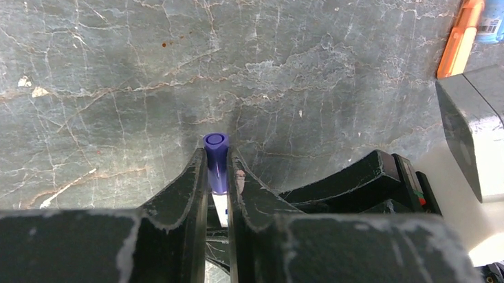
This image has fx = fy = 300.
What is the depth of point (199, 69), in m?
0.170
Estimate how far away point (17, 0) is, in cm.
12.4
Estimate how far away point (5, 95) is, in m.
0.133
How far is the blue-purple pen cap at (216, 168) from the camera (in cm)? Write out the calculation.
Real size ≈ 3.0 cm
Endpoints: (216, 133), (216, 193)
Size in the image = 193 − 133 = 60 px
Distance from the camera = focal length × real size ÷ size in the image = 300 × 3.0 ÷ 60 = 15.0 cm
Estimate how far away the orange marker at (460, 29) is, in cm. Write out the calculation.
Real size ≈ 2.1 cm
Endpoints: (452, 27), (475, 35)
Size in the image = √((475 − 452)² + (35 − 27)²) = 24 px
Distance from the camera = focal length × real size ÷ size in the image = 300 × 2.1 ÷ 24 = 26.2 cm
